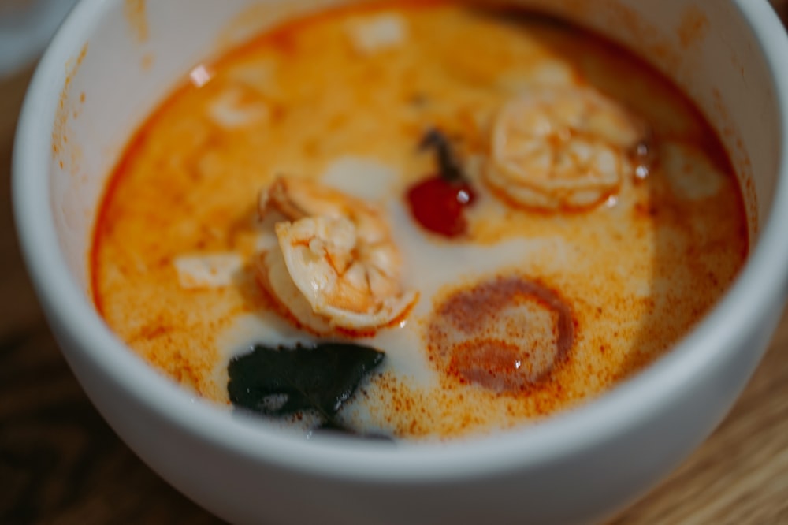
Give an estimate of the distance between the cooked shrimp @ (332, 259) and the green leaf in soup @ (299, 377).

1.0 inches.

Give an estimate of the distance between the curled shrimp @ (564, 148) and the white ingredient chunk @ (207, 269).

3.3 inches.

Give an estimate of the distance between the surface at (725, 314) and the red chili pepper @ (441, 191).

3.4 inches.

Give an estimate of the distance between the surface at (254, 219) and the surface at (9, 251).

2.9 inches.

How far is the green leaf in soup @ (299, 377) from where the picture was taken?

11.0 inches.

What is the depth value of the curled shrimp @ (564, 148)?

12.4 inches.

